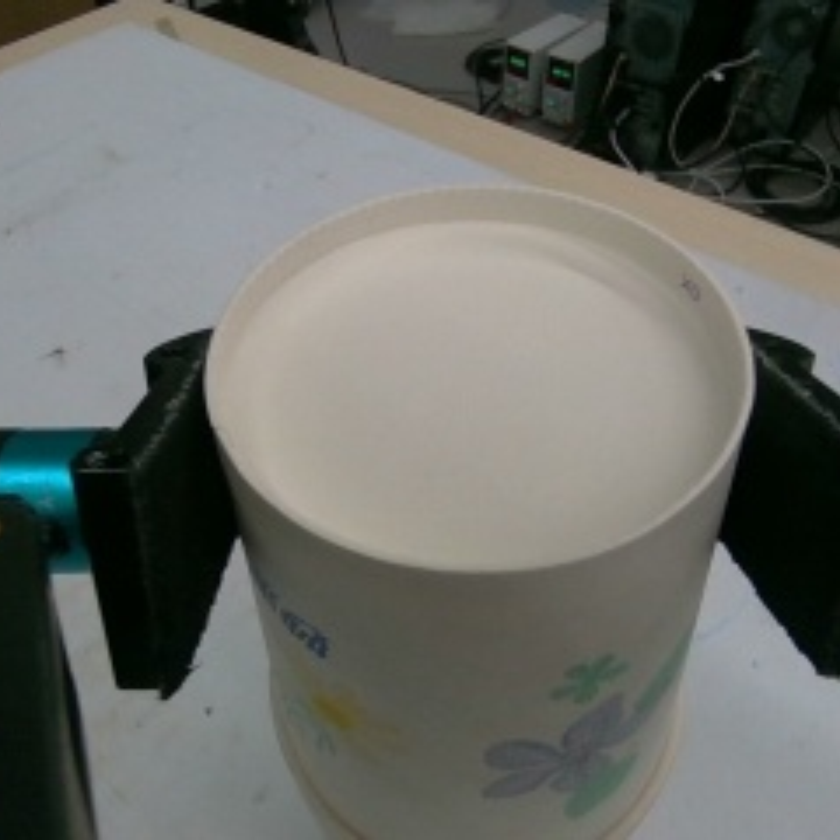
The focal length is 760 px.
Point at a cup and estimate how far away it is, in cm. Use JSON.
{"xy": [477, 383], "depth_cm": 9.0}
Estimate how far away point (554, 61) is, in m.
1.660
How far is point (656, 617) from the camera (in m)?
0.082
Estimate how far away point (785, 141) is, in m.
1.573
